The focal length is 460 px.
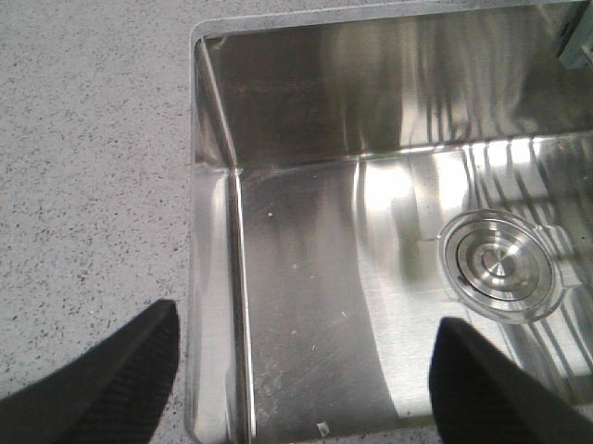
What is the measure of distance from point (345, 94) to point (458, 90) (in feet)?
0.433

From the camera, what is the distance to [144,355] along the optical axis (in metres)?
0.089

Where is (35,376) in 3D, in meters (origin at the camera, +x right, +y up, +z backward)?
(-0.135, -0.094, -0.245)

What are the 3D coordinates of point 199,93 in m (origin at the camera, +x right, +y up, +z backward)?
(-0.074, 0.091, -0.385)

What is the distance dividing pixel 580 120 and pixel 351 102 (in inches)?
12.03

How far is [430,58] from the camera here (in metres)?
0.469

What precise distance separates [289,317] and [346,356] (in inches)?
2.65

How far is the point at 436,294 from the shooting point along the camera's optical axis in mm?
489

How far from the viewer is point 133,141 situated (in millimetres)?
330

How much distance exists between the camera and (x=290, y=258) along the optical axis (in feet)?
1.656

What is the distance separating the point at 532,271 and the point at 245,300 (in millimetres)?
315

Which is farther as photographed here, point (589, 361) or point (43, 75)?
point (589, 361)

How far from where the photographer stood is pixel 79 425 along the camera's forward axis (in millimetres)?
66

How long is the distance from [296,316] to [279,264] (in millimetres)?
62

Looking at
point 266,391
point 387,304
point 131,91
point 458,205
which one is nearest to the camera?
point 131,91

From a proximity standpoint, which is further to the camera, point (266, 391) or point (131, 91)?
point (266, 391)

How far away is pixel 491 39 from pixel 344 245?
26.1 cm

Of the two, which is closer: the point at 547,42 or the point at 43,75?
the point at 43,75

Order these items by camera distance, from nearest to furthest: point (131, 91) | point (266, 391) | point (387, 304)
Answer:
1. point (131, 91)
2. point (266, 391)
3. point (387, 304)

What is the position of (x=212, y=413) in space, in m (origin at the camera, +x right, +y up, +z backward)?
(-0.047, -0.133, -0.286)

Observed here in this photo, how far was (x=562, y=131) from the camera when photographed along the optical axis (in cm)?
59.1

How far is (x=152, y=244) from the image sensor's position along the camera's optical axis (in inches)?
11.20

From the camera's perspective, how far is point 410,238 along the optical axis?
52.4 cm
